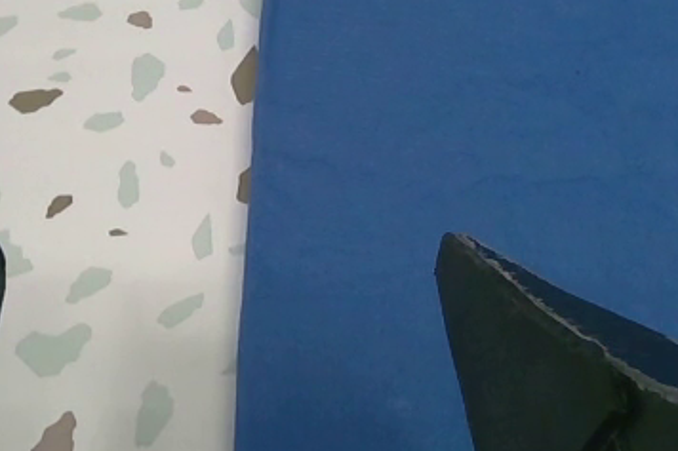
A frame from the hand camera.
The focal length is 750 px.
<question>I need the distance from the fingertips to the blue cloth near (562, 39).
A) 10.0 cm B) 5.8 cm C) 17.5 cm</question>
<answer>C</answer>
